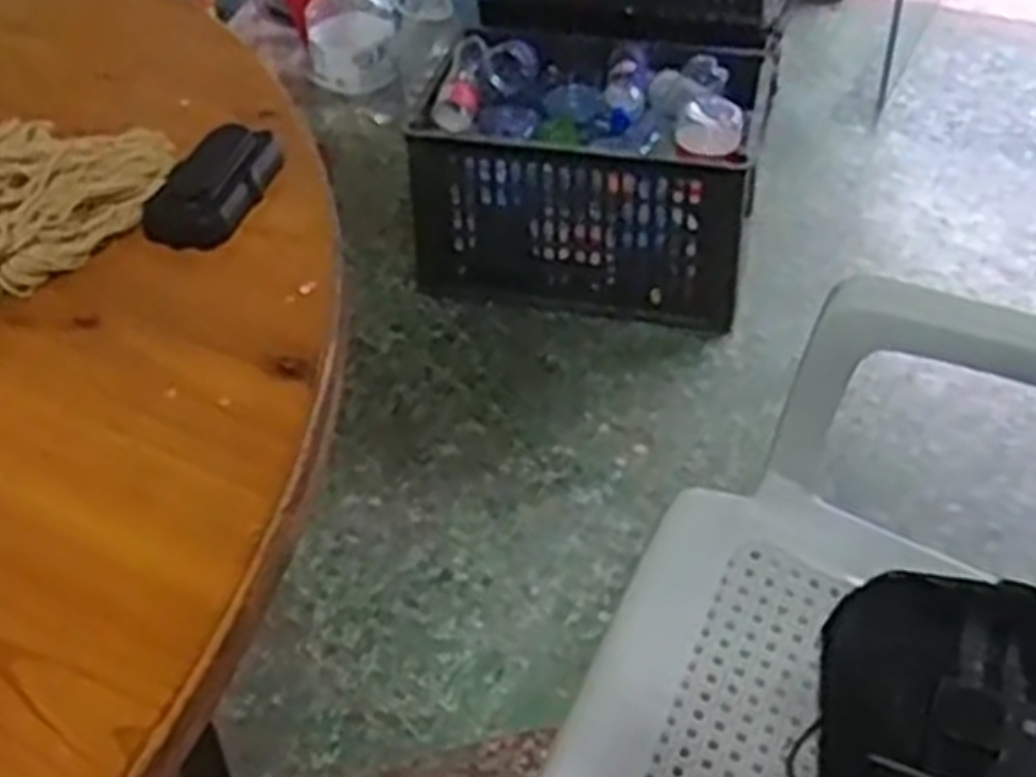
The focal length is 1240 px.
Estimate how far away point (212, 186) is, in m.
0.714
